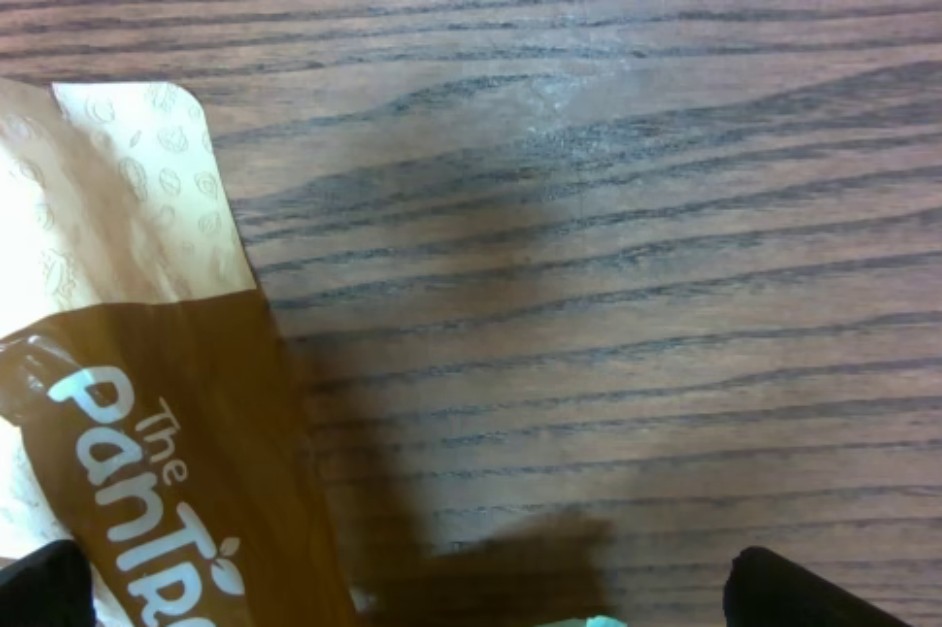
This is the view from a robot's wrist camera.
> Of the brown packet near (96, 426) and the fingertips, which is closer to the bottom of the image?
The fingertips.
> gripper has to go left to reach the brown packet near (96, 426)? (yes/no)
Yes.
